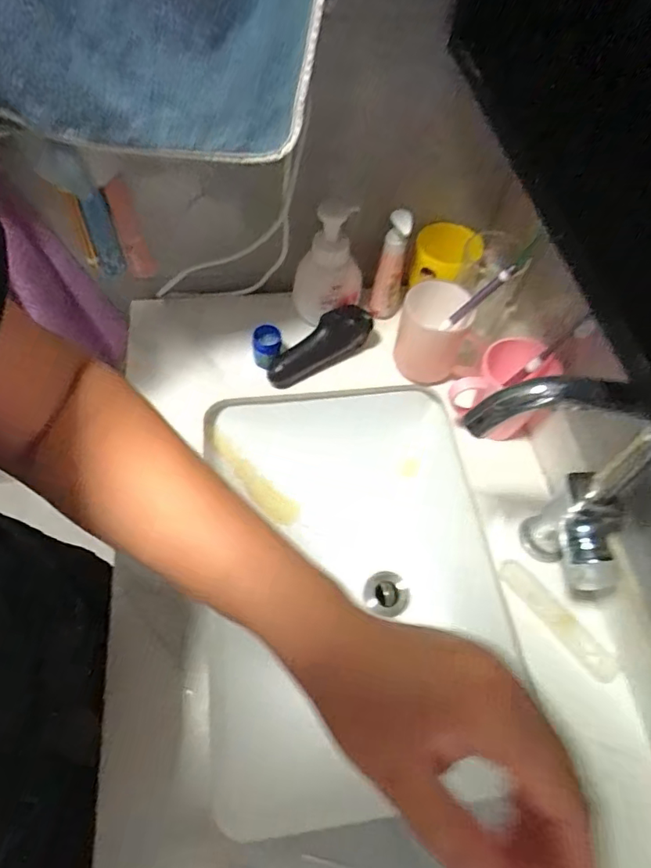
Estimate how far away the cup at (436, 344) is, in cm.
65.2
